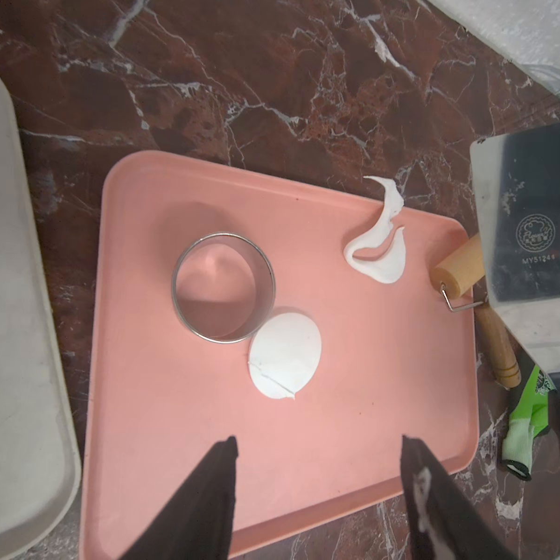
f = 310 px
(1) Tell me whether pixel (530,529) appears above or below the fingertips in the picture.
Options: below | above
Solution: below
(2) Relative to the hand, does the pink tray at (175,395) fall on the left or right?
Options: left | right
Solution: left
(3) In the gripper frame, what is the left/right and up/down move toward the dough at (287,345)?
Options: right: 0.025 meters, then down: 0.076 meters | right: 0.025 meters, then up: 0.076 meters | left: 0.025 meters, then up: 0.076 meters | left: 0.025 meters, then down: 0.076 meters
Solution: left: 0.025 meters, then down: 0.076 meters
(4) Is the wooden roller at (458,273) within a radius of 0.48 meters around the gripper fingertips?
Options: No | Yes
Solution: Yes
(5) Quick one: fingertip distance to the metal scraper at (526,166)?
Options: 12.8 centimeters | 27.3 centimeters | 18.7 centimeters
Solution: 18.7 centimeters
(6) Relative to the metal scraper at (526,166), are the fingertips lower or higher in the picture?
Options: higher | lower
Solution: lower
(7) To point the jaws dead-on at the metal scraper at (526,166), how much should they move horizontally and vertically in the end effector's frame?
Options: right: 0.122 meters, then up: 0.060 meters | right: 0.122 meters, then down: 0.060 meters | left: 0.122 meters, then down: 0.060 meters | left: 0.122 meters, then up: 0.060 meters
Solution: right: 0.122 meters, then up: 0.060 meters
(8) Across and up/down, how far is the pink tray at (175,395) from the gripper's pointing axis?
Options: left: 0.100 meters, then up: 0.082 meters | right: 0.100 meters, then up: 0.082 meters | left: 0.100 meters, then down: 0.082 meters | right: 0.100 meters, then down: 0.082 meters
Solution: left: 0.100 meters, then down: 0.082 meters
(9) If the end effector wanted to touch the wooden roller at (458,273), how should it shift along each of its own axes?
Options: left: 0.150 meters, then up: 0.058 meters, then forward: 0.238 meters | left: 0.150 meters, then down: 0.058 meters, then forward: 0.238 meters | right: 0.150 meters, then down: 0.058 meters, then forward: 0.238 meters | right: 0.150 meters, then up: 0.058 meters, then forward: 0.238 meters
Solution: right: 0.150 meters, then down: 0.058 meters, then forward: 0.238 meters
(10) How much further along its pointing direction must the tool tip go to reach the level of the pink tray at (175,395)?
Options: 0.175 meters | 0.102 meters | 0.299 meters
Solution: 0.102 meters
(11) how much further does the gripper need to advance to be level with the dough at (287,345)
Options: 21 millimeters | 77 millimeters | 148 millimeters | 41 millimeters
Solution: 148 millimeters
